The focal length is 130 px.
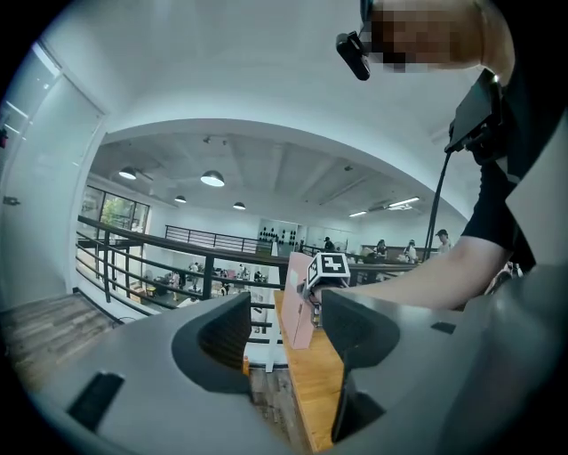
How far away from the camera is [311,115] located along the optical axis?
110.7cm

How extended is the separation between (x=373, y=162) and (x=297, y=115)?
0.98 meters

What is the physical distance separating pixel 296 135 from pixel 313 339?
1.49 meters

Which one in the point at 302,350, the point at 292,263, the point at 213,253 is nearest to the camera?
the point at 302,350

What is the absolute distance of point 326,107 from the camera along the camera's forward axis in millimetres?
1157

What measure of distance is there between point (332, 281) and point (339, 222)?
6645 mm

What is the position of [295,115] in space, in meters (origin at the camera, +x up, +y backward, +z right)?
(1.089, -1.078, 0.111)

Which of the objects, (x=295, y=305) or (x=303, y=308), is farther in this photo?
(x=295, y=305)

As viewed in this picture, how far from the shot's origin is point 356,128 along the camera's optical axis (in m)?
1.19

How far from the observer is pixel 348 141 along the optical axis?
1138 mm

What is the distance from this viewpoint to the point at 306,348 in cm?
37.4

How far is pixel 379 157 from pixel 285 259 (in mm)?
1460

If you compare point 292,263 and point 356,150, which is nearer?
point 292,263

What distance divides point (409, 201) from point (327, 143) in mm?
4359

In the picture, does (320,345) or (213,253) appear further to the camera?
(213,253)

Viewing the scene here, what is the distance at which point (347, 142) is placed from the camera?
1.13 m

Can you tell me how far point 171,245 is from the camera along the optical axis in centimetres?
89.4

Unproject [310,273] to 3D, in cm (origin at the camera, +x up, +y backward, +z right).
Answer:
(-11.2, -31.2, 6.4)

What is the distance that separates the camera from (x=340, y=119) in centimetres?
116.5

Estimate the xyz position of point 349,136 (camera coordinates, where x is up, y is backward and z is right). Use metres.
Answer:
(0.939, -1.151, 0.679)

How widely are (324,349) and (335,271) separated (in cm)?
35.3

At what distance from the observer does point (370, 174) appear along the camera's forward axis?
3594 millimetres

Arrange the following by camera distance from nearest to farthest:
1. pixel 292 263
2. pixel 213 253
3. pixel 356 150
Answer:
pixel 292 263
pixel 213 253
pixel 356 150
